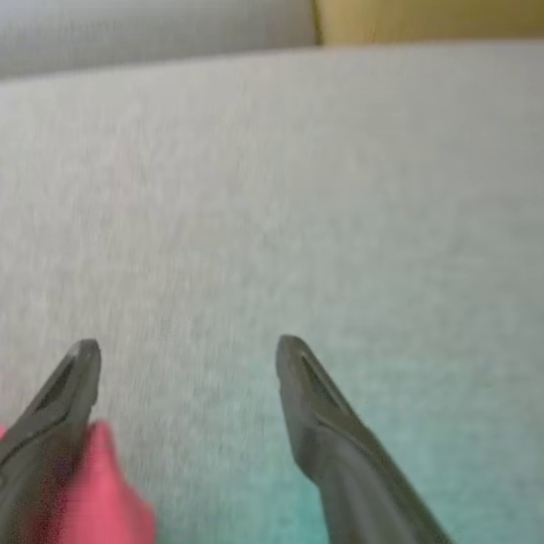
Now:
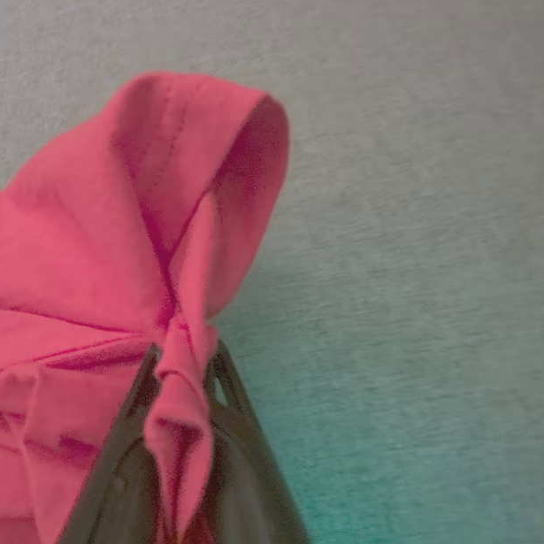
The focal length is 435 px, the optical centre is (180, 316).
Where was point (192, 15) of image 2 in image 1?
[389, 270]
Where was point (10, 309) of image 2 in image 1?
out of view
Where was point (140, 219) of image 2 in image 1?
out of view
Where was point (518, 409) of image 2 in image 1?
out of view
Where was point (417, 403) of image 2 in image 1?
out of view
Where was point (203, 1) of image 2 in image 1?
[405, 248]
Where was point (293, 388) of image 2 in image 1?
out of view
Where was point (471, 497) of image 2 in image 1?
out of view
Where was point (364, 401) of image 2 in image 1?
out of view
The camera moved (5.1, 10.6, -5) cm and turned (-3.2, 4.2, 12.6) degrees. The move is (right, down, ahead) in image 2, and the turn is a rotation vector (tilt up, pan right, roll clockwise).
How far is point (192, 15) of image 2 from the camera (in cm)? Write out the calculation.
Same point in image 1: (389, 270)
Lens distortion: small
Without the rotation = (389, 270) rotated by (3.2, -4.2, -12.6) degrees = (336, 207)
Shift in y = 207 - 15 = 192 px
Pixels from centre = 207 - 316 = -109 px
Depth = (focal length · move down - pixels from centre · move ahead) / shift = (435 · 10.6 - (-109) · (-5)) / 192 = (4611 - 545) / 192 = 4066 / 192 = 21.2 cm
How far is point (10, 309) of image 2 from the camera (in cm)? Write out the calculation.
Same point in image 1: out of view, so can't triangulate
Depth by eye ≈ 13.9 cm
